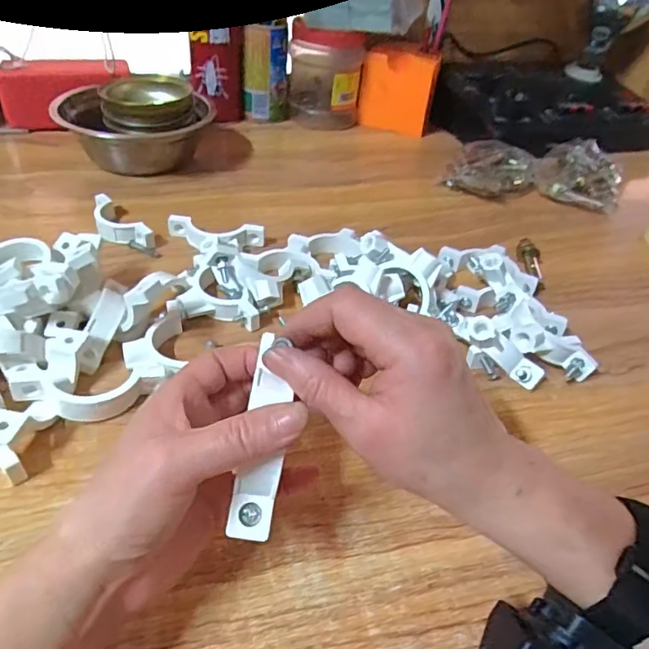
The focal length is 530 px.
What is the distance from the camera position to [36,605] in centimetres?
18.4

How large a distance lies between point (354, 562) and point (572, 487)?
117 millimetres

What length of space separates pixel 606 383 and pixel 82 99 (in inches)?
23.00

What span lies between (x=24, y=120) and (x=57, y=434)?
1.592 feet

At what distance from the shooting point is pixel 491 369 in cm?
38.5

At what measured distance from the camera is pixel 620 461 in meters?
0.341

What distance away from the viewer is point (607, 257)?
548mm

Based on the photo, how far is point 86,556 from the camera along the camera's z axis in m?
0.189

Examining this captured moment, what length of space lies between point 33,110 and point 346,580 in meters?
0.642

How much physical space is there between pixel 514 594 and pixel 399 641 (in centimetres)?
6.6

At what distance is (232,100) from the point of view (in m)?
0.725

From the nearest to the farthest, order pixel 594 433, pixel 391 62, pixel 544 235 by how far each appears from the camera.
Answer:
pixel 594 433
pixel 544 235
pixel 391 62

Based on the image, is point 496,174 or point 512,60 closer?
point 496,174

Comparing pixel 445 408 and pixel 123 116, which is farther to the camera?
pixel 123 116

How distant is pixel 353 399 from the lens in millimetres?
215

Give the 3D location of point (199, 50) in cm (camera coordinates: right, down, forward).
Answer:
(-15.8, -34.5, 67.3)

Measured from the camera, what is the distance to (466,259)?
1.595 ft

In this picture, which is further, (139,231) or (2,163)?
(2,163)

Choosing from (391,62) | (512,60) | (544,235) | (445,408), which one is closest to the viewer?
(445,408)

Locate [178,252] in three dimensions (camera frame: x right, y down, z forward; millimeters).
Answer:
(-132, -65, 480)

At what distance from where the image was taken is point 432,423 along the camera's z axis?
8.19 inches

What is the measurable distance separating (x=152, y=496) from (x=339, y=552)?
0.418 ft

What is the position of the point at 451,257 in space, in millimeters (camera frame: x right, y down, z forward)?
(116, -62, 488)
